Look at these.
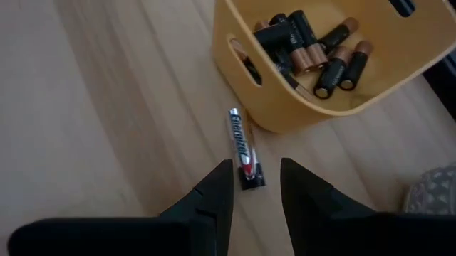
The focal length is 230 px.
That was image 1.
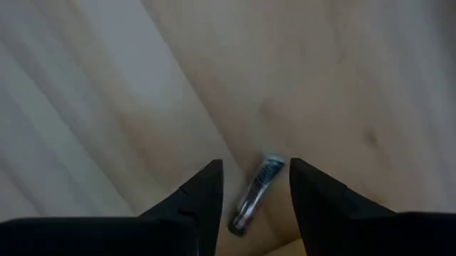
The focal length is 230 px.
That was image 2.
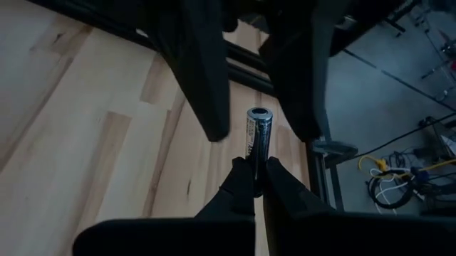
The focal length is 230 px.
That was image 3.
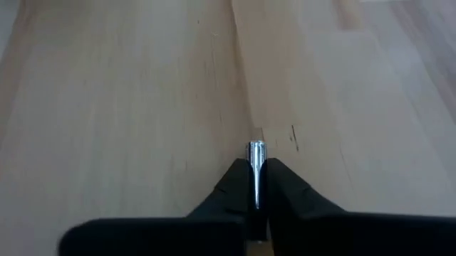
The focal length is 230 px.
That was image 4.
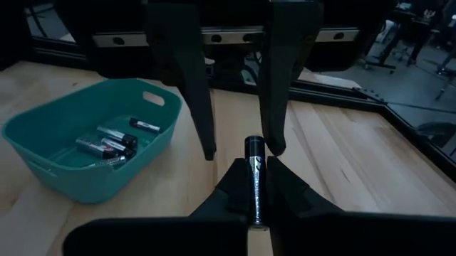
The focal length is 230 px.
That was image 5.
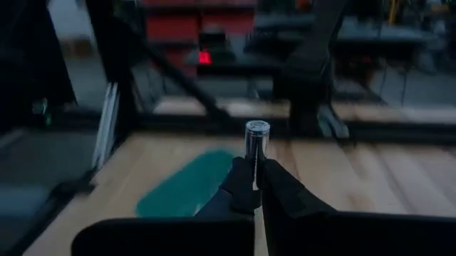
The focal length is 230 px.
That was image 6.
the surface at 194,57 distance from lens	74.8 cm
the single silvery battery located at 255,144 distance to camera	9.9 cm
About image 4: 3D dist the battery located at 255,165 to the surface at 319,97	4.1 cm
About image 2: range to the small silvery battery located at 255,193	12.0 cm
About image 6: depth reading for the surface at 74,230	28.8 cm
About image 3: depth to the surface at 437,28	394.8 cm
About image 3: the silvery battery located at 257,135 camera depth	9.3 cm
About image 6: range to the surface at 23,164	40.6 cm
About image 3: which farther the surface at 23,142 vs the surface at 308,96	the surface at 23,142
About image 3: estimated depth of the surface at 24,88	26.1 cm
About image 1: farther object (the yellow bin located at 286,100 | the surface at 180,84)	the surface at 180,84
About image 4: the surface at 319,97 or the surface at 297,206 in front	the surface at 297,206
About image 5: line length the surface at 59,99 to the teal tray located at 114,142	7.0 cm
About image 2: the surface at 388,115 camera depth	11.7 cm
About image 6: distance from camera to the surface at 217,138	46.5 cm
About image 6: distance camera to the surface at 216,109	44.8 cm
